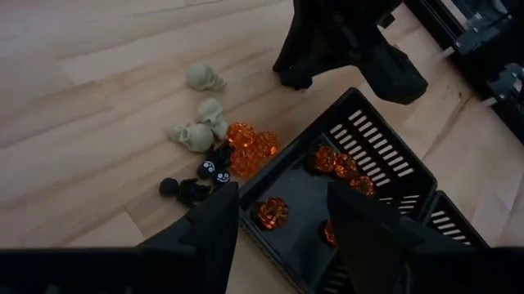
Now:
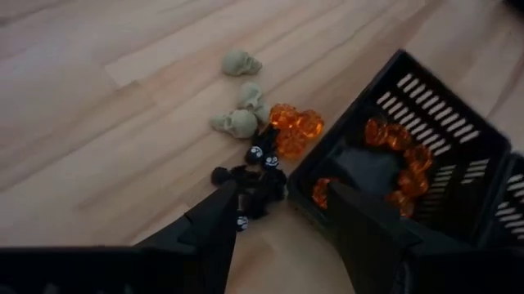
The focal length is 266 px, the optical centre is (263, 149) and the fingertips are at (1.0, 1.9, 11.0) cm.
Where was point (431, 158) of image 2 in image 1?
[373, 188]
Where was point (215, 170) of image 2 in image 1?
[165, 180]
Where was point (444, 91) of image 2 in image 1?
[387, 130]
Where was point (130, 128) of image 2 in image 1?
[80, 128]
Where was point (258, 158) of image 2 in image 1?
[210, 172]
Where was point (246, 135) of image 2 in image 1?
[201, 150]
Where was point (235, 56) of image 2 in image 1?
[200, 71]
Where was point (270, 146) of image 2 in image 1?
[223, 163]
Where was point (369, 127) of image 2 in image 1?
[320, 155]
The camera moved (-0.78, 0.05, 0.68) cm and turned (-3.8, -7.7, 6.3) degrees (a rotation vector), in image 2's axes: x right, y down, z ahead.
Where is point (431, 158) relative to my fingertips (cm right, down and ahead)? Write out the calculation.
Same point in image 1: (373, 188)
Lens distortion: small, but the parallax is too slight for a reliable depth
Depth ≈ 23.7 cm
Right of the camera = (x - centre x) · depth / focal length = (431 - 263) · 23.7 / 266 = 15.0 cm
Down from the camera = (y - centre y) · depth / focal length = (158 - 149) · 23.7 / 266 = 0.8 cm
Offset = (right, down, depth) - fingertips = (15.0, 0.8, 23.7) - (1.0, 1.9, 11.0) = (14.0, -1.1, 12.7) cm
Between the fingers? no
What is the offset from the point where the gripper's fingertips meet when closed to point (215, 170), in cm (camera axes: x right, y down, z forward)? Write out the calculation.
Same point in image 1: (165, 180)
Lens distortion: small
With the camera's turn undone = (165, 180) rotated by (3.8, 7.7, -6.3) degrees = (207, 170)
Disparity in x = 207 - 215 = -8 px, too small to triangulate
Depth ≈ 18.4 cm
Right of the camera = (x - centre x) · depth / focal length = (215 - 263) · 18.4 / 266 = -3.3 cm
Down from the camera = (y - centre y) · depth / focal length = (170 - 149) · 18.4 / 266 = 1.5 cm
Offset = (right, down, depth) - fingertips = (-3.3, 1.5, 18.4) - (1.0, 1.9, 11.0) = (-4.3, -0.4, 7.4) cm
Between the fingers? no
